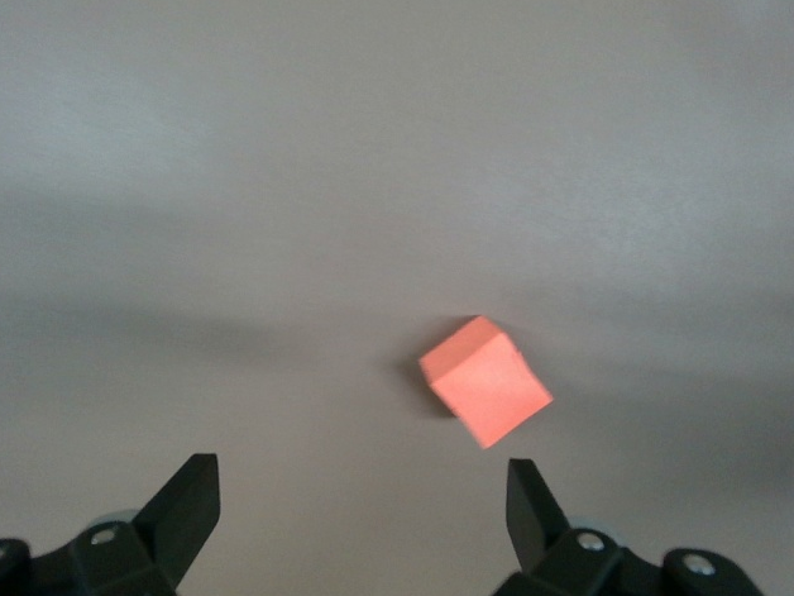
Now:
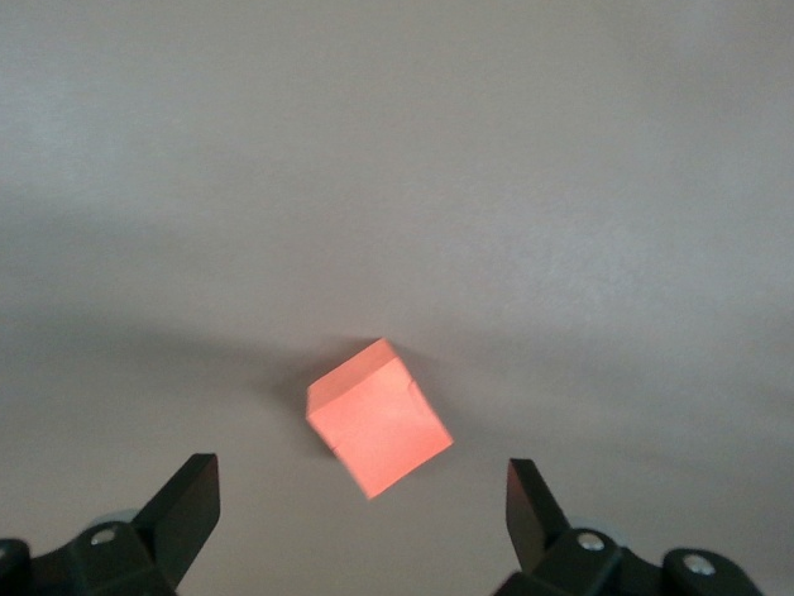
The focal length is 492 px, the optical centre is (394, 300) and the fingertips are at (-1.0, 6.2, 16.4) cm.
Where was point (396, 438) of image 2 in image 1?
[504, 399]
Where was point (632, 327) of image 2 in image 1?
[702, 291]
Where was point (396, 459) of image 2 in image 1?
[507, 416]
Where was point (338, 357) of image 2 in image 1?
[443, 333]
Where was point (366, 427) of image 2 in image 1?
[479, 390]
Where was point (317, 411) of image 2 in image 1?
[440, 379]
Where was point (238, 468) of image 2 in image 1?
[366, 431]
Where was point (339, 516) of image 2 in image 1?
[455, 466]
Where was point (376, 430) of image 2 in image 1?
[488, 392]
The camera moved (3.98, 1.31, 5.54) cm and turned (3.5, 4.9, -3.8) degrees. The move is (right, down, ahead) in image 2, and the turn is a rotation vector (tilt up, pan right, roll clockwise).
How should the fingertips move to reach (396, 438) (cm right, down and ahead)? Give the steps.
Same point in image 1: (504, 399)
Lens distortion: small
Corrected for the turn = (504, 399) rotated by (-3.5, -4.9, 3.8) degrees = (454, 435)
Shift in x = 454 - 396 = 58 px
Pixels from centre = 454 - 394 = 60 px
Depth = (focal length · move right - pixels from centre · move ahead) / shift = (492 · 3.98 - 60 · 5.54) / 58 = (1958.16 - 332.4) / 58 = 1625.76 / 58 = 28.0 cm
Right of the camera = (x - centre x) · depth / focal length = (396 - 394) · 28.0 / 492 = 0.1 cm
Down from the camera = (y - centre y) · depth / focal length = (438 - 300) · 28.0 / 492 = 7.9 cm
From the fingertips = (right, down, depth) - fingertips = (0.1, 7.9, 28.0) - (-1.0, 6.2, 16.4) = (1.1, 1.7, 11.6) cm
Between the fingers? no
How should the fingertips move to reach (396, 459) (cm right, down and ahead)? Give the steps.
Same point in image 1: (507, 416)
Lens distortion: small
Corrected for the turn = (507, 416) rotated by (-3.5, -4.9, 3.8) degrees = (456, 452)
Shift in x = 456 - 396 = 60 px
Pixels from centre = 456 - 394 = 62 px
Depth = (focal length · move right - pixels from centre · move ahead) / shift = (492 · 3.98 - 62 · 5.54) / 60 = (1958.16 - 343.48) / 60 = 1614.68 / 60 = 26.9 cm
Right of the camera = (x - centre x) · depth / focal length = (396 - 394) · 26.9 / 492 = 0.1 cm
Down from the camera = (y - centre y) · depth / focal length = (459 - 300) · 26.9 / 492 = 8.7 cm
From the fingertips = (right, down, depth) - fingertips = (0.1, 8.7, 26.9) - (-1.0, 6.2, 16.4) = (1.1, 2.5, 10.5) cm
Between the fingers? no
